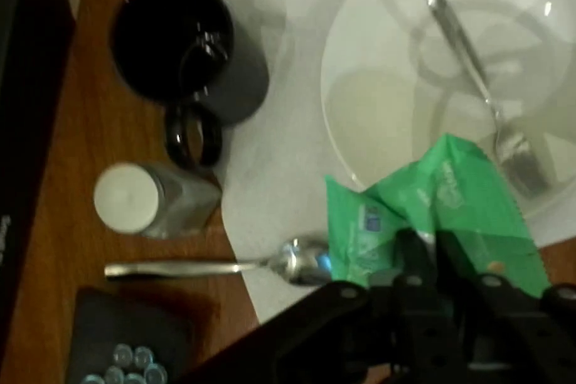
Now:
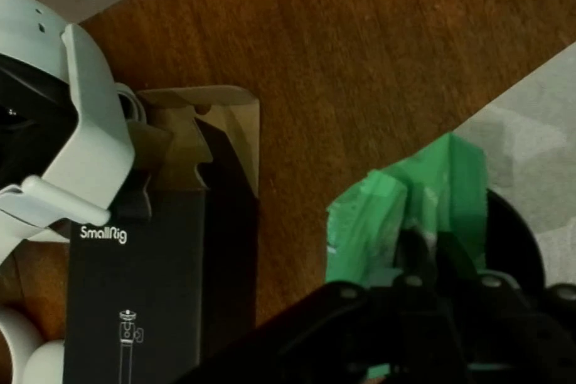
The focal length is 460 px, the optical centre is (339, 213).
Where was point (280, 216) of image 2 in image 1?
[92, 42]
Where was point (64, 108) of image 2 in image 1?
out of view
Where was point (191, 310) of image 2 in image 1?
out of view
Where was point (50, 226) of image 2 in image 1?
out of view
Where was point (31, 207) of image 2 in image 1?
out of view
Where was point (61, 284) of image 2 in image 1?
out of view
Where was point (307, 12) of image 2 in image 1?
out of view
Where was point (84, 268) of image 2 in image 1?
out of view
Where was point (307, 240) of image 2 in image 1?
[108, 63]
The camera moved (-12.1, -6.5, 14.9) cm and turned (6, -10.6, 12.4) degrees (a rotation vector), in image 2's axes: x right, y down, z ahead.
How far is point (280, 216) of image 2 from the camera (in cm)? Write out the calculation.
Match in image 1: (92, 42)
Lens distortion: small
Without the rotation = (92, 42) rotated by (-6, 10.6, -12.4) degrees = (175, 148)
Disparity in x = 175 - 280 = -105 px
Pixels from centre = 175 - 339 = -164 px
Depth = (focal length · move right - pixels from centre · move ahead) / disparity = (460 · (-12.1) - (-164) · 14.9) / (-105) = (-5566 - (-2443.6)) / (-105) = -3122.4 / (-105) = 29.7 cm
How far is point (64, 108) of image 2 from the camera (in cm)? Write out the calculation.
Match in image 1: out of view, so can't triangulate
Depth by eye ≈ 23.1 cm
